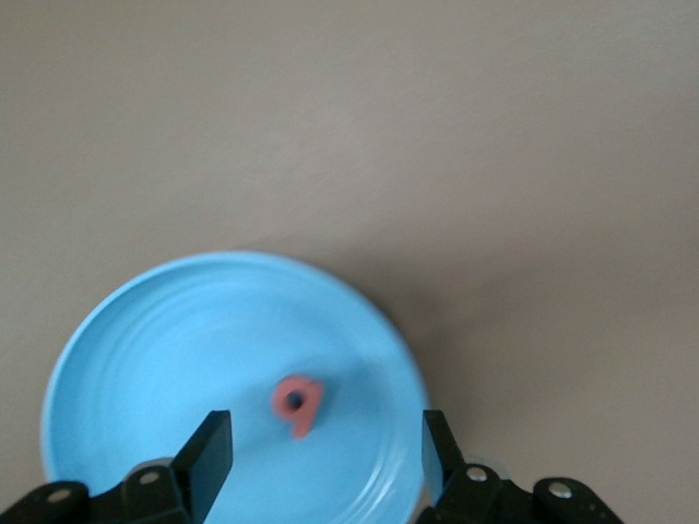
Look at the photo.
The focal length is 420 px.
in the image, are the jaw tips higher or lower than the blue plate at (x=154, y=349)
The jaw tips are lower in the image.
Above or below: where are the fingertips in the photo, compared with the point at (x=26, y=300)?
In the photo, the fingertips are below the point at (x=26, y=300).
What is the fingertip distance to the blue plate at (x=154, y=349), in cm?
Around 11.8 cm to the blue plate at (x=154, y=349).
